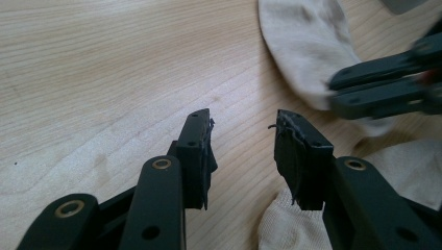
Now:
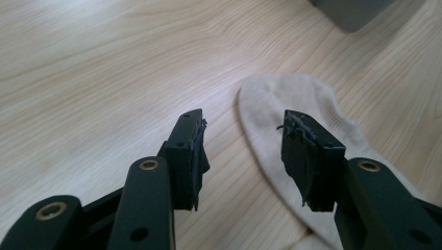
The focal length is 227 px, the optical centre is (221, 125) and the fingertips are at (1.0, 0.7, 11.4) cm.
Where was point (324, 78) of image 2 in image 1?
[362, 49]
